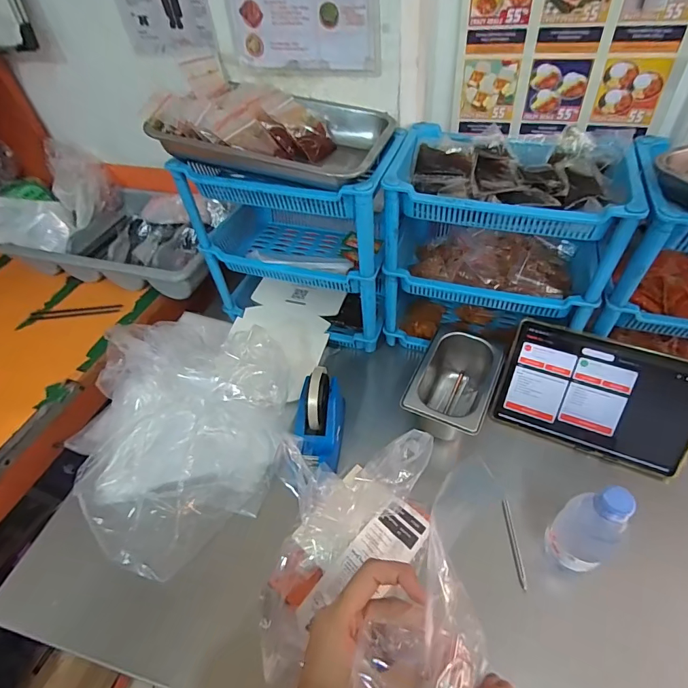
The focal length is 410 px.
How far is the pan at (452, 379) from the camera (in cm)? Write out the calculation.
Opposite edges: (480, 336), (431, 434)
Real size ≈ 16.9 cm
Apparent size = sqrt((480 - 431)^2 + (434 - 336)^2) = 110 px
Depth = focal length * real size / apparent size = 410 * 16.9 / 110 = 63.0 cm
